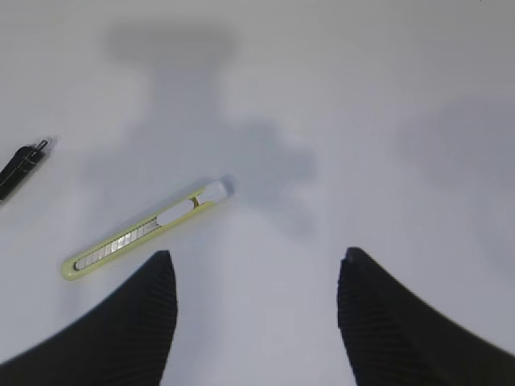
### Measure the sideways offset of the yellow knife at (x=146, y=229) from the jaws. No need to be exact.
3 in to the left.

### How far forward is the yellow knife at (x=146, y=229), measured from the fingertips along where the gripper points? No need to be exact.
6 in.

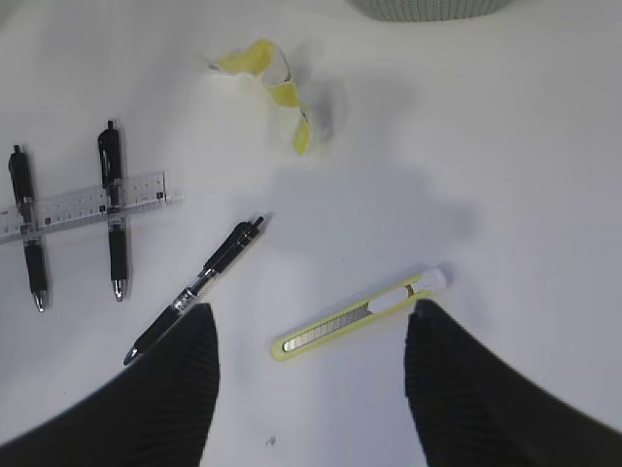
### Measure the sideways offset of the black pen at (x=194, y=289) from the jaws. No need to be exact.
3 in to the left.

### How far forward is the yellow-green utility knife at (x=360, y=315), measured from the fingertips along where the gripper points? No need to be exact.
6 in.

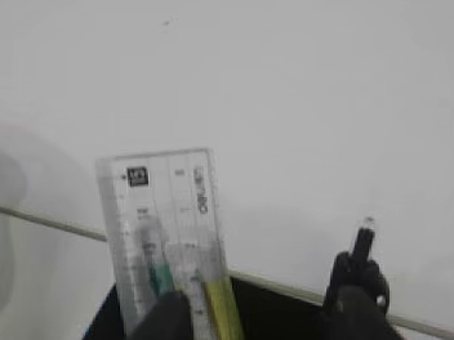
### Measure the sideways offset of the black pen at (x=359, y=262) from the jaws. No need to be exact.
1 in to the right.

